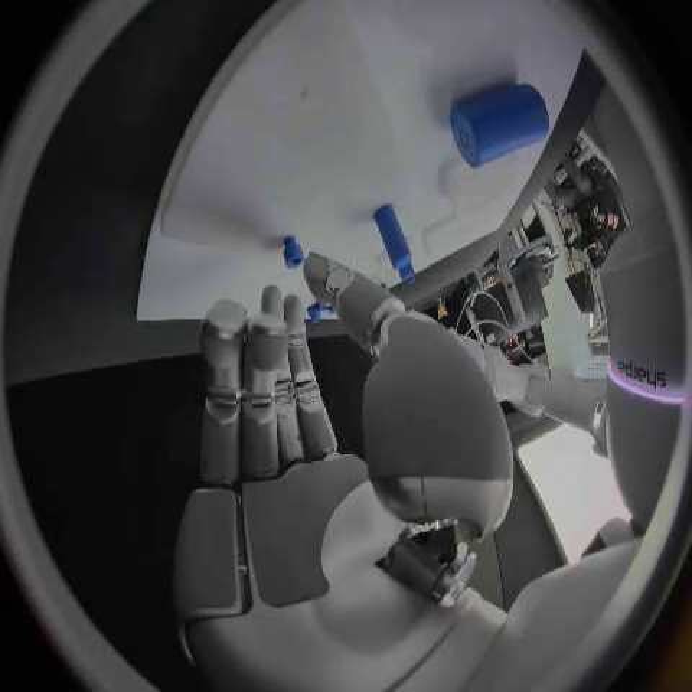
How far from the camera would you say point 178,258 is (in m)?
0.091

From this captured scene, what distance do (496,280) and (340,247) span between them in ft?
4.479

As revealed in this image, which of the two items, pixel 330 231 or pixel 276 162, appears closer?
pixel 276 162

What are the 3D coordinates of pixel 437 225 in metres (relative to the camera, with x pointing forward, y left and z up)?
(0.204, -0.116, 0.116)

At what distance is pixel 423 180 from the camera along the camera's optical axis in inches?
5.11

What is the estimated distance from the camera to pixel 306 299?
0.868 ft

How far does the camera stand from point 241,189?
76 mm

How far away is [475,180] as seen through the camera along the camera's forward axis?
13.8 cm

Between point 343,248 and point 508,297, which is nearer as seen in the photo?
point 343,248

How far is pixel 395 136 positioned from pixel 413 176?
0.142 feet

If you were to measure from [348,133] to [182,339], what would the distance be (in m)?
0.275

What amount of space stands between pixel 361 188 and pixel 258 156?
7.5cm

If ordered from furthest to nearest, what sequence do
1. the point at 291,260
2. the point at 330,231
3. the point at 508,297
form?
the point at 508,297
the point at 330,231
the point at 291,260

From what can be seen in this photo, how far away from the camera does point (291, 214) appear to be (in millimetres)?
110

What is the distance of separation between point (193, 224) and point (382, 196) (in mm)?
132

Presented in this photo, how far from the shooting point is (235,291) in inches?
6.59

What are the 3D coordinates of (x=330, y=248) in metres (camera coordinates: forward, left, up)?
(0.174, 0.011, 0.072)

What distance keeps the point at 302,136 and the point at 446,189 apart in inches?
5.82

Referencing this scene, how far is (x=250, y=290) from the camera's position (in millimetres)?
178

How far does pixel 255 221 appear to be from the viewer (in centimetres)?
9.9

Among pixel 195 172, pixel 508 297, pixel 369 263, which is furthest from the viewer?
pixel 508 297

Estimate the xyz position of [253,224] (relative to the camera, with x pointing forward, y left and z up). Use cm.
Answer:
(10.0, 5.3, 5.7)

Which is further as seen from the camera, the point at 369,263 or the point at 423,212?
the point at 369,263
